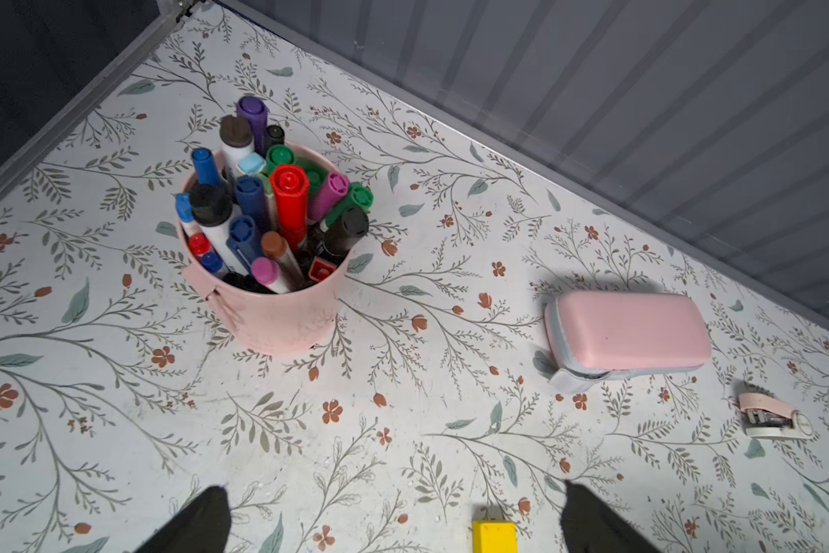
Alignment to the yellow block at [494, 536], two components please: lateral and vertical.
Right: 73 mm and down: 164 mm
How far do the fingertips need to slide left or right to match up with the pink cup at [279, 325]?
Left: 68 mm
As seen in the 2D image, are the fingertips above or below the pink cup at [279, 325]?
Below
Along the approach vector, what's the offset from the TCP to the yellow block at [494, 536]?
About 90 mm
